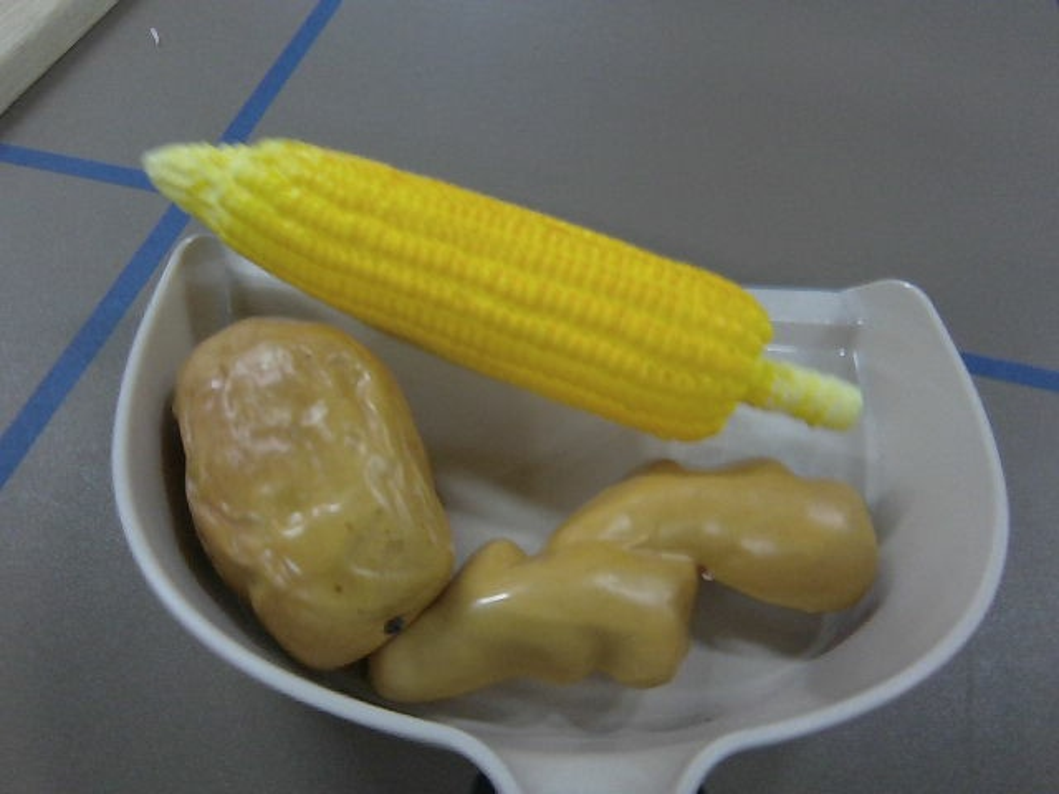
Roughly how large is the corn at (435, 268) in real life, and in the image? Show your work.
Physical size: about 21.5 cm
Edges: (145, 168), (857, 413)
Size in pixels = sqrt((857 - 145)^2 + (413 - 168)^2) = 753 px
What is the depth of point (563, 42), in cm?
38.0
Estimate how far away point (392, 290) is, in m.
0.20
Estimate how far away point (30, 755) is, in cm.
18.7
